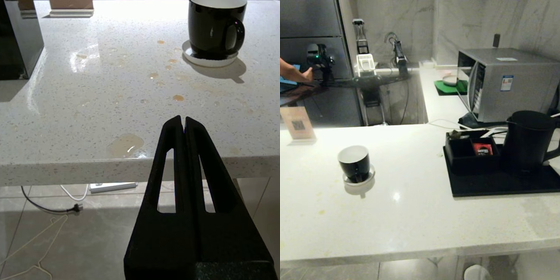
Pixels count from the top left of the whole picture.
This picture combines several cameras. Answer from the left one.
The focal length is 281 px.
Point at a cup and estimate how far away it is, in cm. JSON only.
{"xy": [215, 24], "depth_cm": 43.6}
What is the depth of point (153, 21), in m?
0.637
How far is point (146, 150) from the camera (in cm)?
32.8
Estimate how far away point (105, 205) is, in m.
1.277
